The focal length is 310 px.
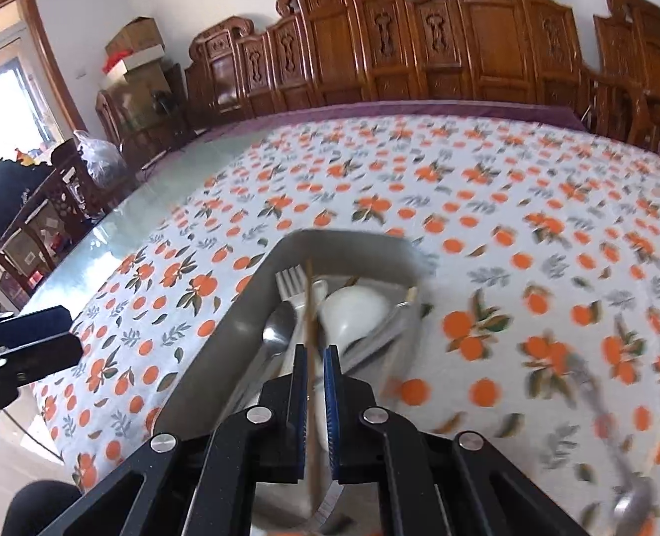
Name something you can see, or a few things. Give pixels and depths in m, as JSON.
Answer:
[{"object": "brown chopstick", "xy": [311, 333], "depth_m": 0.219}, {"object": "white spoon", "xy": [355, 311], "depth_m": 0.225}, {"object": "metal tray", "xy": [236, 323], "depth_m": 0.217}, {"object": "metal spoon", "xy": [277, 329], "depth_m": 0.235}, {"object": "fork", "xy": [289, 281], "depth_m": 0.251}]

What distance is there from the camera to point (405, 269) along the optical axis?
23.9cm

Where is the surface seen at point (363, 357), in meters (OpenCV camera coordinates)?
(0.023, 0.061, 0.204)

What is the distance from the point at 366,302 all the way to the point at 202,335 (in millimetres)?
160

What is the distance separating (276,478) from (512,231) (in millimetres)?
307

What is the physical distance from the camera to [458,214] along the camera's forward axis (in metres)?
0.314

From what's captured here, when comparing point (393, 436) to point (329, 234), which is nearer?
point (393, 436)

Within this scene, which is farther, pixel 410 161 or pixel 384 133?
pixel 384 133

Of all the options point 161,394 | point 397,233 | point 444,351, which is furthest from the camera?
point 397,233

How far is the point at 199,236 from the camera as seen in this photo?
0.417 meters

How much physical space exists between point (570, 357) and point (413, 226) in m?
0.205

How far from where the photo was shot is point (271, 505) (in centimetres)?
14.8

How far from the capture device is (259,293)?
0.779 ft

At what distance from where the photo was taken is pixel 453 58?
0.925 metres

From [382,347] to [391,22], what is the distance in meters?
1.323

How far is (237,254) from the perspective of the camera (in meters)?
0.357

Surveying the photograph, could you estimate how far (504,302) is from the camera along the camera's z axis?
22.1 cm

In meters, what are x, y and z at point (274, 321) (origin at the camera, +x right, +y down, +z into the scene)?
(-0.044, 0.043, 0.240)
